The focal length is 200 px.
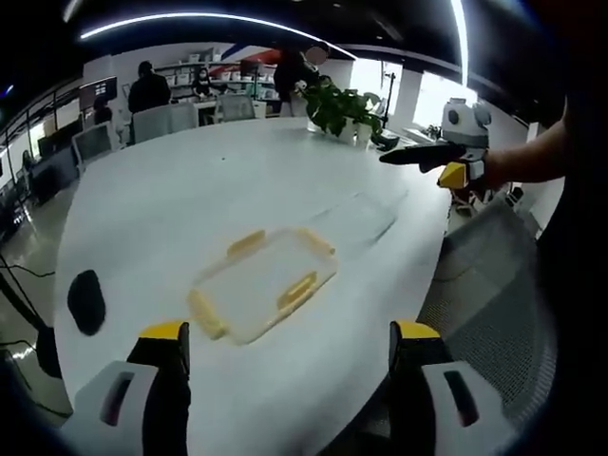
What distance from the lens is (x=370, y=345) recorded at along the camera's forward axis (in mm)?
188

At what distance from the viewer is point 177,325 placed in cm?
8.5

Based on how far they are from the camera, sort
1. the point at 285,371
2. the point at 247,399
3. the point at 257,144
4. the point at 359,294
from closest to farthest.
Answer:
the point at 247,399 < the point at 285,371 < the point at 359,294 < the point at 257,144

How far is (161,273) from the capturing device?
222mm

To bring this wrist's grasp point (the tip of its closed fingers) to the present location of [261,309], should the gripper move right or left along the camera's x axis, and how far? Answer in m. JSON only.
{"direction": "left", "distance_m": 0.039}

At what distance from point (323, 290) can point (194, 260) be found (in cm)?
17.8

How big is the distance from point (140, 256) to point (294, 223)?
0.260 metres

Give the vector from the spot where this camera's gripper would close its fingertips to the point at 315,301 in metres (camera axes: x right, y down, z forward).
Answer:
(0.023, 0.034, 0.105)

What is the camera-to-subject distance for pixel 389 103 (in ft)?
6.374

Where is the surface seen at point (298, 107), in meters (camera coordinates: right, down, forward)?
(0.000, -0.977, 1.403)

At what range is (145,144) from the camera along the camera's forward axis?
680 mm

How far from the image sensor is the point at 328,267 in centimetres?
27.3

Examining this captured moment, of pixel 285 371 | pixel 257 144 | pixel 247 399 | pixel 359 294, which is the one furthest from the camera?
pixel 257 144

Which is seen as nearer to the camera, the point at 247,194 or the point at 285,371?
the point at 285,371

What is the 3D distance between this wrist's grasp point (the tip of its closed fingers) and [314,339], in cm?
9.5

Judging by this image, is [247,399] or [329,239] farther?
[329,239]

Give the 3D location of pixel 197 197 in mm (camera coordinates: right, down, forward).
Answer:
(-207, -67, 370)

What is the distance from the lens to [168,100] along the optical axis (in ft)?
5.899

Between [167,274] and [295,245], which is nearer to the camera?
[167,274]

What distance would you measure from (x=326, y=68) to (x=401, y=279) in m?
7.005

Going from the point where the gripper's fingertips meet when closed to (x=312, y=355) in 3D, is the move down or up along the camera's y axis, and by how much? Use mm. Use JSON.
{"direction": "down", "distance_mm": 77}

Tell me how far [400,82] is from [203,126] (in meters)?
5.593

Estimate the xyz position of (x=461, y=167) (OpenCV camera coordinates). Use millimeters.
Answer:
(184, -71, 165)

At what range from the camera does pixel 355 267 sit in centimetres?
28.0

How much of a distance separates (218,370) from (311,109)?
0.968 metres

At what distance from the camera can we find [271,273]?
10.02 inches

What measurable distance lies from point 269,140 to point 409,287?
716 mm
